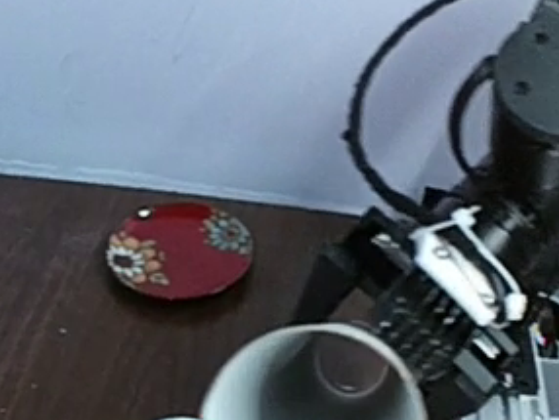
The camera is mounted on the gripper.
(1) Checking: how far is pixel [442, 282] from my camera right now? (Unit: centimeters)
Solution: Estimated at 23.8 cm.
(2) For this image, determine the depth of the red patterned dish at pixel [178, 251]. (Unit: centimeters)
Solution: Estimated at 70.8 cm.
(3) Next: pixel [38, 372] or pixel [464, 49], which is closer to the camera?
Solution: Pixel [38, 372], by the look of it.
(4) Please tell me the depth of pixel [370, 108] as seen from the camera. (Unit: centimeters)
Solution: Depth: 78.1 cm.
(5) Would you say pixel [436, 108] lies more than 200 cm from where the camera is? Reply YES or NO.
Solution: NO
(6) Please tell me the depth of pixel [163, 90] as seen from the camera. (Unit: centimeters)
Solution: It's roughly 80.2 cm from the lens.
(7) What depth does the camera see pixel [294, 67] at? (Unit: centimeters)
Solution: The camera is 76.7 cm from pixel [294, 67].
